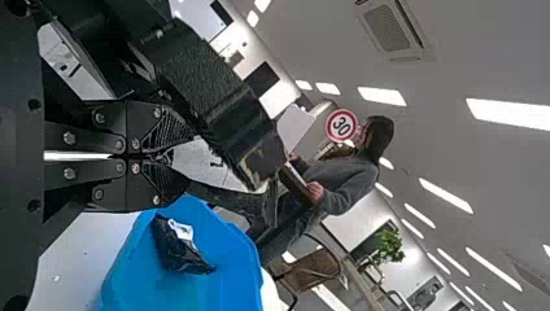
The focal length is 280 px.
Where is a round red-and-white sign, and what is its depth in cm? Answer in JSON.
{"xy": [343, 123], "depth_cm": 396.8}
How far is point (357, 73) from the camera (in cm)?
453.1
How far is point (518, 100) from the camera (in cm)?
243.4
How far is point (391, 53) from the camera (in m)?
3.442
